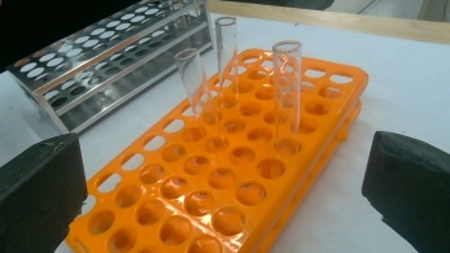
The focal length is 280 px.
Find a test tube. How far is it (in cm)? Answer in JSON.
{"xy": [288, 48], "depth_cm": 15.0}
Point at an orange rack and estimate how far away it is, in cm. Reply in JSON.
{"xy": [175, 234], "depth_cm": 16.3}
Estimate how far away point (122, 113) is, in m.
0.343
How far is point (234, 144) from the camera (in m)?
0.200
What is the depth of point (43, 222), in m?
0.069
